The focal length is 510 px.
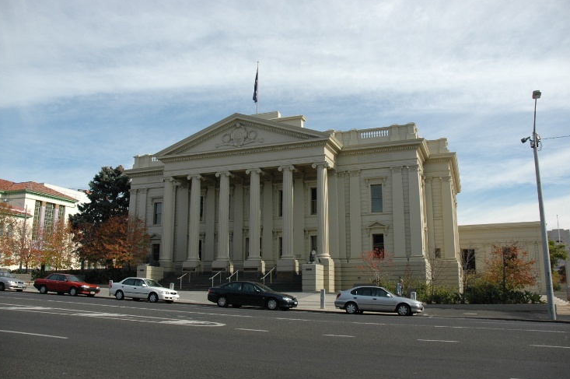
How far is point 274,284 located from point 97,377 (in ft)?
98.1

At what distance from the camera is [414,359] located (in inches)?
414

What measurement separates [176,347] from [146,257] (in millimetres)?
37773

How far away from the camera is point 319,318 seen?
64.8 ft

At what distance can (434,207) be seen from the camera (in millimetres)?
43694

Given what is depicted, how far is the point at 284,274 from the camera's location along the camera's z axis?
3923 cm

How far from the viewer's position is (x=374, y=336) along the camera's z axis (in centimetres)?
1395

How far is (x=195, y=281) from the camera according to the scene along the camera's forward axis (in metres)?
41.1

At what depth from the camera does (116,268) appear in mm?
47872

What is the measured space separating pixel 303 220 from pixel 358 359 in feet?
108

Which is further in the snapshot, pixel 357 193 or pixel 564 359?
pixel 357 193

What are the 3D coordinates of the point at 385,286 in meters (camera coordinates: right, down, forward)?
(6.59, 6.33, 33.55)

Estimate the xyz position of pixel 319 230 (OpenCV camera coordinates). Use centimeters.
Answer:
(271, 319, 3955)

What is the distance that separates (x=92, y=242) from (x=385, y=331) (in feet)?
135

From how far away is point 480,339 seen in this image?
44.2 ft

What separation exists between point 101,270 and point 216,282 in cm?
1591

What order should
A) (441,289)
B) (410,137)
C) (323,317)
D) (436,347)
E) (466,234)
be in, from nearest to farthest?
(436,347) → (323,317) → (441,289) → (410,137) → (466,234)

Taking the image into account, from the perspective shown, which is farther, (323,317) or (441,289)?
(441,289)

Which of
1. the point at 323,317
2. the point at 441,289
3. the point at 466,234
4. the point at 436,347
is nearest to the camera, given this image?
the point at 436,347

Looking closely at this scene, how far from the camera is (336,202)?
4207 centimetres

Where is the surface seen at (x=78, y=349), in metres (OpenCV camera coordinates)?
(-4.41, 3.42, 10.98)

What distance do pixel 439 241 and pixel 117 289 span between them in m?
26.3

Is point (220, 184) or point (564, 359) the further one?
point (220, 184)
